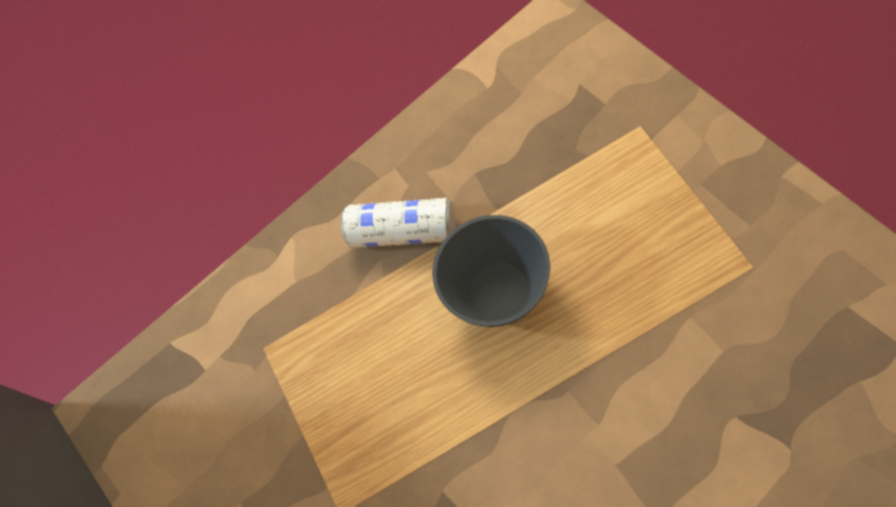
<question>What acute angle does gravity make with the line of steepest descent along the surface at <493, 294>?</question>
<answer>90 deg.</answer>
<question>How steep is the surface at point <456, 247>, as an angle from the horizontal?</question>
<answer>72 deg.</answer>
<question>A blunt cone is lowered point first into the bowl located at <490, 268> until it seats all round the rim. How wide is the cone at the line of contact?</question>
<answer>0.124 metres.</answer>
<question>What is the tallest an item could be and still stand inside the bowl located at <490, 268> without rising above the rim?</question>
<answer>0.068 metres.</answer>
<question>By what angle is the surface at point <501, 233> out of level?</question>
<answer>69 deg.</answer>
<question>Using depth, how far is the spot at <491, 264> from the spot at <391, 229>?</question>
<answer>0.128 metres.</answer>
